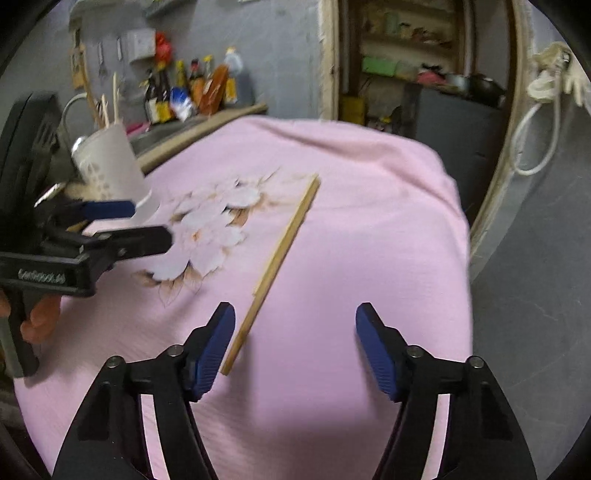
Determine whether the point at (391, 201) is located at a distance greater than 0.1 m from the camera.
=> Yes.
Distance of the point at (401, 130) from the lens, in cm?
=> The depth is 123.4 cm.
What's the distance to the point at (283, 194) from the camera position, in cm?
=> 26.3 cm from the camera.
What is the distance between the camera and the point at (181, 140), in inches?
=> Depth: 18.5 in.
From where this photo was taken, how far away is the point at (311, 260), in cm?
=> Estimated at 18.7 cm.
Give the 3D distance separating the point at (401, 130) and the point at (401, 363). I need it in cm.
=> Best guess: 156.8 cm.
